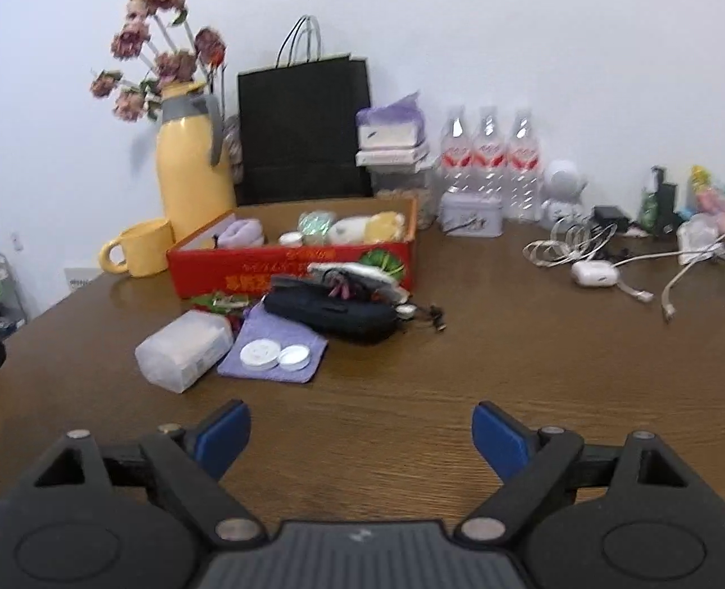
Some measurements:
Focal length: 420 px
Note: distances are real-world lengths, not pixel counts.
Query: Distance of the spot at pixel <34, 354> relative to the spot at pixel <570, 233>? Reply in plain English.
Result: The 3D distance between the spot at pixel <570, 233> and the spot at pixel <34, 354> comes to 88.5 cm.
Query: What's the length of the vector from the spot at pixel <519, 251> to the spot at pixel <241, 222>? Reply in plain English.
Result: The 3D distance between the spot at pixel <519, 251> and the spot at pixel <241, 222> comes to 45.4 cm.
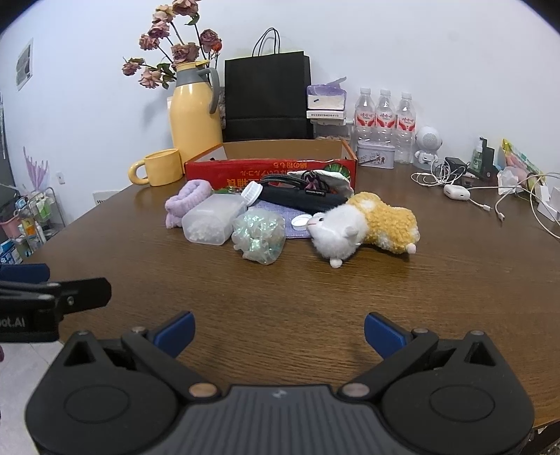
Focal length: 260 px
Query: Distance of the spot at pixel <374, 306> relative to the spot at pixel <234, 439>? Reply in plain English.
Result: The 3D distance between the spot at pixel <234, 439> and the spot at pixel <374, 306> comes to 21.9 cm.
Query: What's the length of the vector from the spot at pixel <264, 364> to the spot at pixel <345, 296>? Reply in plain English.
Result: The 3D distance between the spot at pixel <264, 364> and the spot at pixel <345, 296> comes to 10.5 cm.
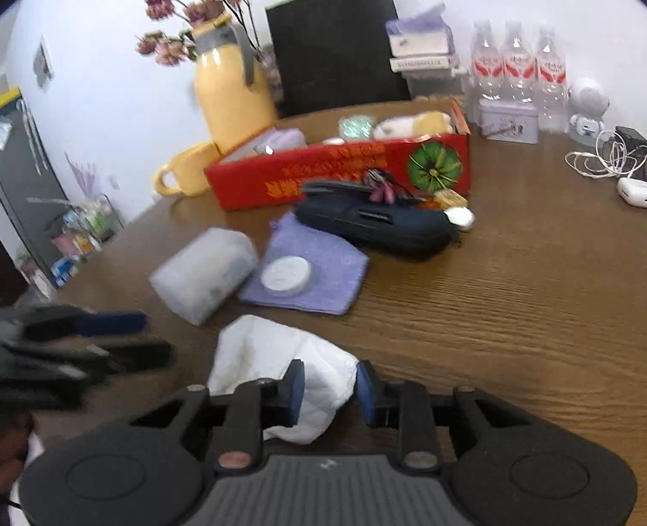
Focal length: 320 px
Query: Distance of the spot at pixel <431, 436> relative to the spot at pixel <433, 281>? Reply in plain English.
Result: The 3D distance between the spot at pixel <433, 281> and the spot at pixel <431, 436> comes to 17.6 cm.
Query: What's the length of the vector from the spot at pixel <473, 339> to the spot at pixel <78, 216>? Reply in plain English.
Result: The 3D distance between the spot at pixel <473, 339> and the spot at pixel <78, 216> comes to 212.6 cm.
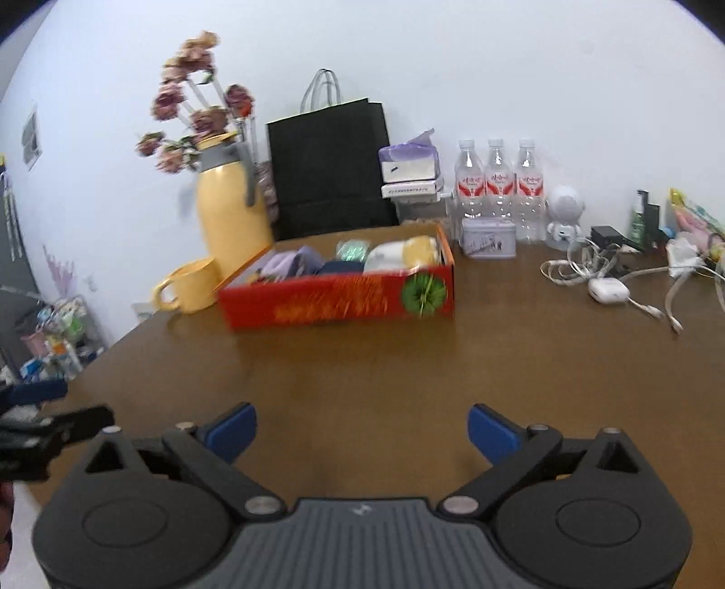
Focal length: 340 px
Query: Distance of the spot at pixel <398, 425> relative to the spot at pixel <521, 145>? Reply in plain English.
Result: The 3D distance between the spot at pixel <521, 145> and the spot at pixel <398, 425> comes to 61.1 cm.
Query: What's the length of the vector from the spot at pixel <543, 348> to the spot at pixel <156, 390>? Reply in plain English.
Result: The 3D distance between the spot at pixel <543, 348> and the spot at pixel <156, 390> comes to 47.5 cm.
